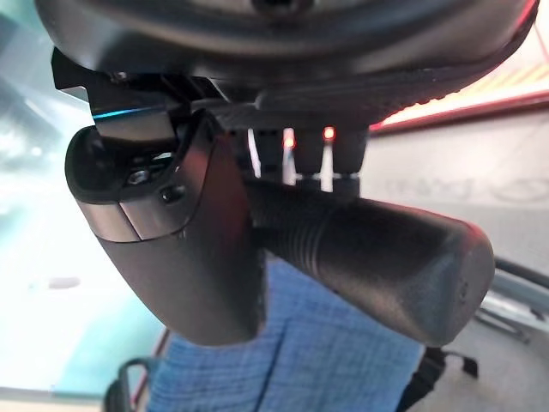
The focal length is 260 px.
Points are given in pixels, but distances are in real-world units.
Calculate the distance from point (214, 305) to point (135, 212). Approx. 4.0 centimetres.
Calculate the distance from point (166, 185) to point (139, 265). Approx. 2.6 centimetres.
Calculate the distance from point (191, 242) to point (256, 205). Approx. 3.9 centimetres.
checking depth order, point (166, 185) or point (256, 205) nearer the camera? Point (166, 185).
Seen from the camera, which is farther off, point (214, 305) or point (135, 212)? Point (214, 305).
